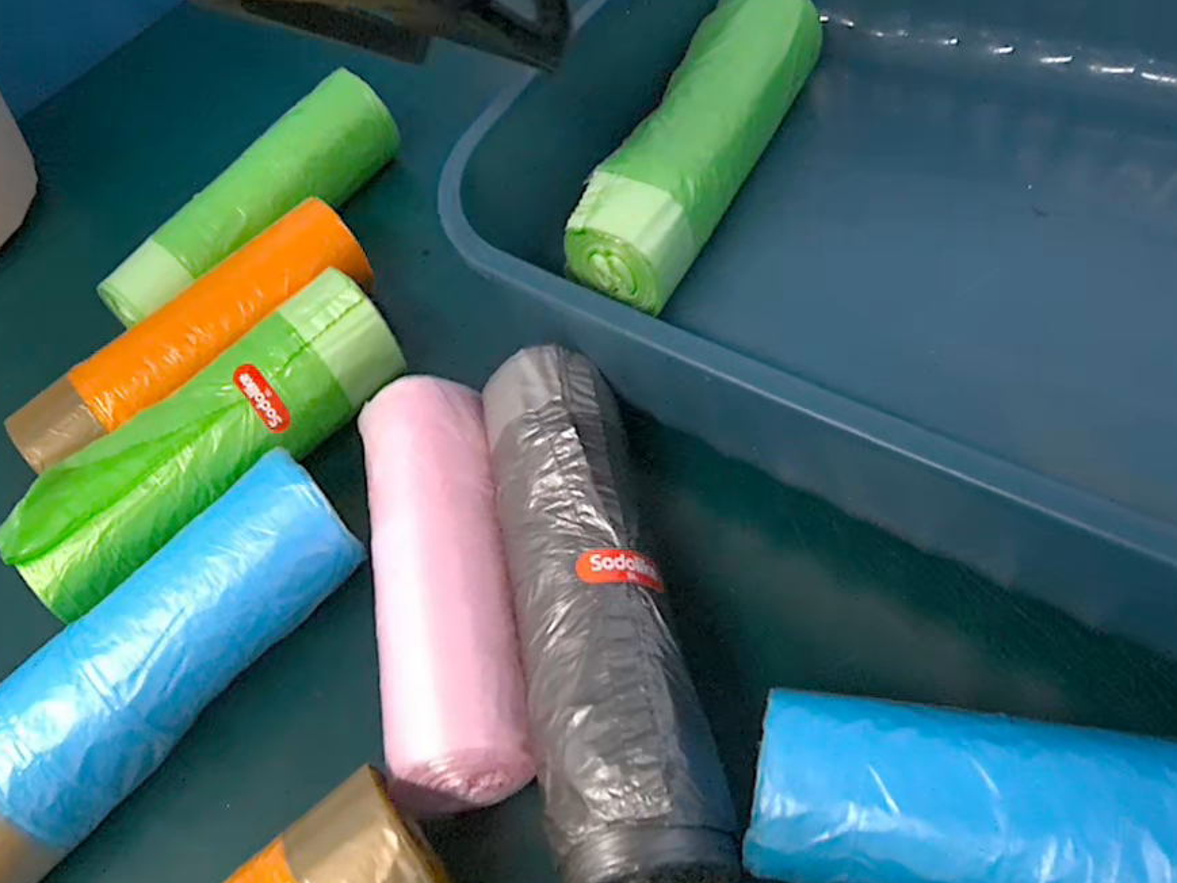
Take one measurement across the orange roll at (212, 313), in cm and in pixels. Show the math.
Actual span ≈ 15.1 cm
Edge pixels: (9, 428), (351, 235)
Apparent span = √((351 − 9)² + (428 − 235)²) = 393 px
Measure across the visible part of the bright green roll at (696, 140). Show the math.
Actual span ≈ 4.3 cm
Edge pixels: (653, 111), (748, 175)
Apparent span = √((748 − 653)² + (175 − 111)²) = 115 px
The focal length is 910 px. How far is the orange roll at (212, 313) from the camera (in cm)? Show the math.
Depth = focal length × actual span ÷ apparent span = 910 × 15.1 ÷ 393 = 35.0 cm
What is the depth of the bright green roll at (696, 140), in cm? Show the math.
Depth = focal length × actual span ÷ apparent span = 910 × 4.3 ÷ 115 = 34.0 cm
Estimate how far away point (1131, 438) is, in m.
0.28
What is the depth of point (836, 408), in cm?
22.7
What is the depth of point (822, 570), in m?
0.28
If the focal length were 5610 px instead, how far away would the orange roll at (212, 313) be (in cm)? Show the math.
Depth = focal length × actual span ÷ apparent span = 5610 × 15.1 ÷ 393 = 215.5 cm
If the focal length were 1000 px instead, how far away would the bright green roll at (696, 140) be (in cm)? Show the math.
Depth = focal length × actual span ÷ apparent span = 1000 × 4.3 ÷ 115 = 37.4 cm
